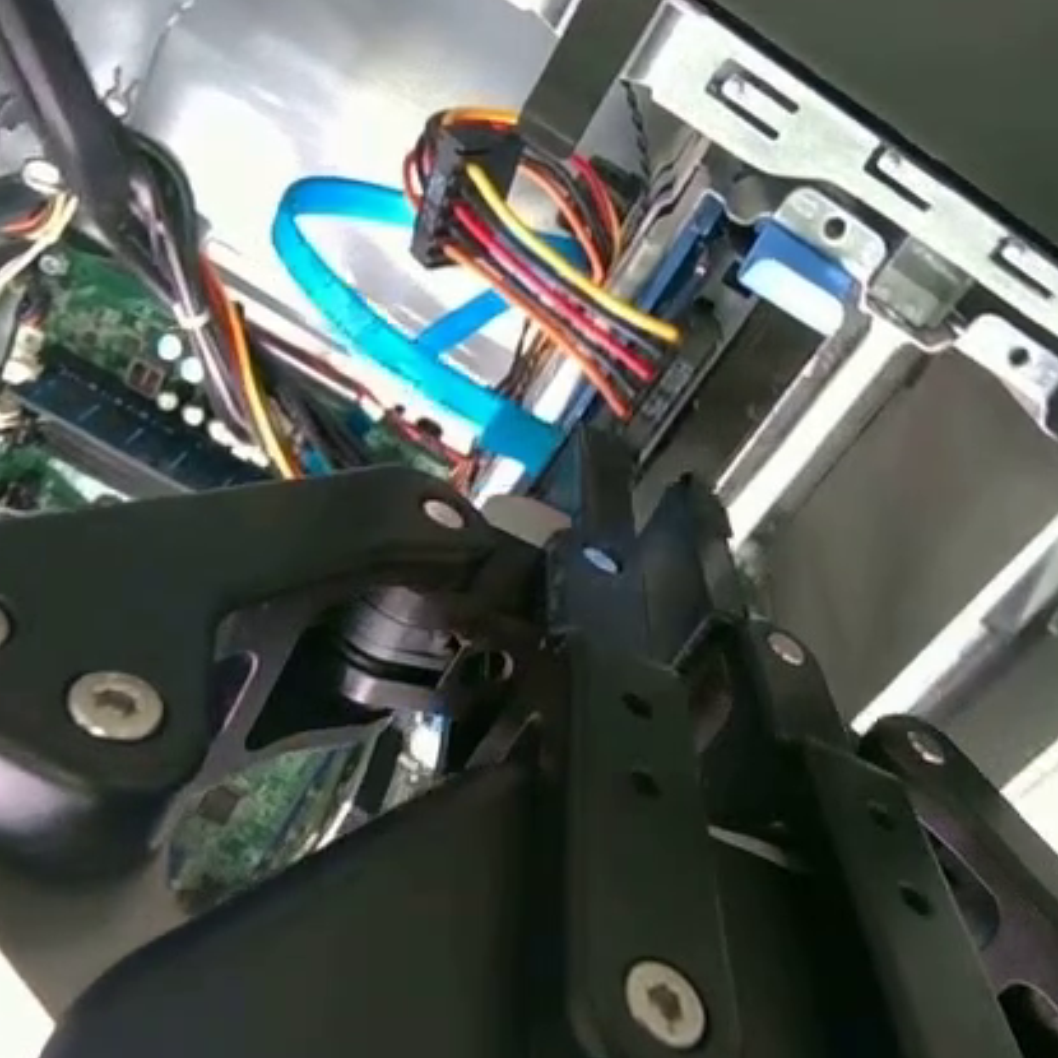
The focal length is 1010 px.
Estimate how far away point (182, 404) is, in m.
0.323
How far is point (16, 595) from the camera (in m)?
0.075
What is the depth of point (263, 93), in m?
0.298
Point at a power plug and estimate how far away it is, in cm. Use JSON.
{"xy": [439, 189], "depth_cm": 16.3}
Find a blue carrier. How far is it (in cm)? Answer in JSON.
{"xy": [794, 258], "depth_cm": 15.1}
